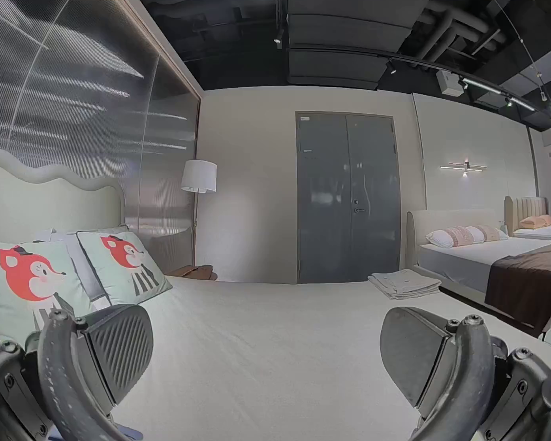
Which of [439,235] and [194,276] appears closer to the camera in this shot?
[194,276]

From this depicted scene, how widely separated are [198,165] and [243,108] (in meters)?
1.347

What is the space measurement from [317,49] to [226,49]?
1.744 metres

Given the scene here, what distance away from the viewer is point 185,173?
2127 mm

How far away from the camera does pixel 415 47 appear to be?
2.411 m

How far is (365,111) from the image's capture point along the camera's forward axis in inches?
110.87

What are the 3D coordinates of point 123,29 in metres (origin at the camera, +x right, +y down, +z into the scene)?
(-1.236, -1.520, 1.061)

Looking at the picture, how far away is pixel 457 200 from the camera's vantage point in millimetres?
2729

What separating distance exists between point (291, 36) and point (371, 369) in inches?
107.10

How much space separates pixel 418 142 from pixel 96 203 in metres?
3.802

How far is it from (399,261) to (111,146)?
137.89 inches

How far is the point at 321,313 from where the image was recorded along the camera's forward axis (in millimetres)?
874

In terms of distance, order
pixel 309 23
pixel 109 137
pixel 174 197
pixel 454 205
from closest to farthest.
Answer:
1. pixel 109 137
2. pixel 309 23
3. pixel 174 197
4. pixel 454 205

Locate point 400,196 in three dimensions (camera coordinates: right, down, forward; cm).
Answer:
(175.0, -31.3, 281.6)

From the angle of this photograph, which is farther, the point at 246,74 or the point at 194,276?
the point at 246,74

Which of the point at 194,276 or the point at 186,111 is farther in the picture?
the point at 186,111

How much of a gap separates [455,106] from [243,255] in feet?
13.921

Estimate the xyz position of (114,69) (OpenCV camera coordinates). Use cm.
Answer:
(-121.8, -111.5, 113.6)

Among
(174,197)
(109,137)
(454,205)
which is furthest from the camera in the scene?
(454,205)

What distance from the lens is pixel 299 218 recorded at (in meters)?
2.882

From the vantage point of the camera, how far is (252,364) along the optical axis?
53.5 centimetres

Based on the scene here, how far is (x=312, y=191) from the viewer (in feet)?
9.420

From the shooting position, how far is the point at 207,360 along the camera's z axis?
0.535 metres
